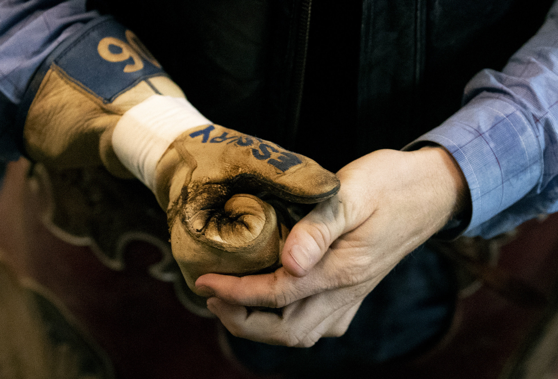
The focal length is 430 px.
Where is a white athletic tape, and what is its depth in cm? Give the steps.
Position in the image: (152, 132)
Opposite edges: (123, 164), (184, 99)
Apparent size = sqrt((184 - 123)^2 + (164 - 99)^2) = 89 px
True size: about 6.1 cm
Depth = focal length * true size / apparent size = 430 * 6.1 / 89 = 29.5 cm
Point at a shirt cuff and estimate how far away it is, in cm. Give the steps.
Position in the image: (490, 152)
Opposite edges: (472, 100), (508, 206)
Apparent size = sqrt((508 - 472)^2 + (206 - 100)^2) = 112 px
True size: about 7.5 cm
Depth = focal length * true size / apparent size = 430 * 7.5 / 112 = 28.8 cm
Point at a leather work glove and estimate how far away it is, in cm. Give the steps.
Position in the image: (168, 152)
Opposite edges: (41, 66), (287, 233)
Apparent size = sqrt((287 - 41)^2 + (233 - 66)^2) = 297 px
True size: about 19.7 cm
Depth = focal length * true size / apparent size = 430 * 19.7 / 297 = 28.5 cm
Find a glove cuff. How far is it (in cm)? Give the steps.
Position in the image: (94, 66)
Opposite edges: (18, 106), (142, 44)
Apparent size = sqrt((142 - 18)^2 + (106 - 44)^2) = 139 px
True size: about 10.1 cm
Depth = focal length * true size / apparent size = 430 * 10.1 / 139 = 31.2 cm
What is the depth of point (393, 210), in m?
0.265
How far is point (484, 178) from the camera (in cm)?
28.6
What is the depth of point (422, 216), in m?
0.278
